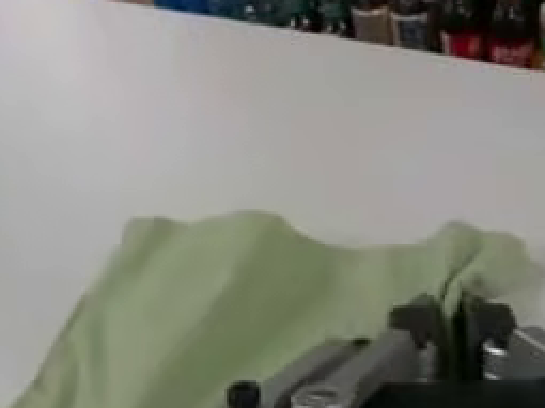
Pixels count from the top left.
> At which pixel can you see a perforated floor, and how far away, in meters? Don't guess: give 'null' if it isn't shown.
null
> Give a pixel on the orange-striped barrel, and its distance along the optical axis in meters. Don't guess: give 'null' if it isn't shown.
null
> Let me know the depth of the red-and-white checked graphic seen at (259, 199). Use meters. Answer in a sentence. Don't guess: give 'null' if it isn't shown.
null
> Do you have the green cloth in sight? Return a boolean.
True
